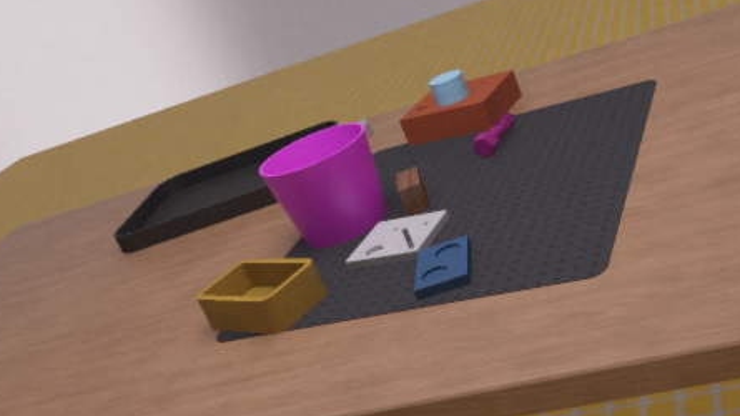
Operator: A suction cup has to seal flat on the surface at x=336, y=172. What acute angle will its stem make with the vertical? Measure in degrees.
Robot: 83
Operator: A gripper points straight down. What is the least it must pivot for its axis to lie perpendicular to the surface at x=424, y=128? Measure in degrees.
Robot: 90
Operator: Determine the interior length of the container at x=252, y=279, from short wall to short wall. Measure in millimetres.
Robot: 102
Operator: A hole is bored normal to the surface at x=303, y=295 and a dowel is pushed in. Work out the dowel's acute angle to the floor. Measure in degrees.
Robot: 0
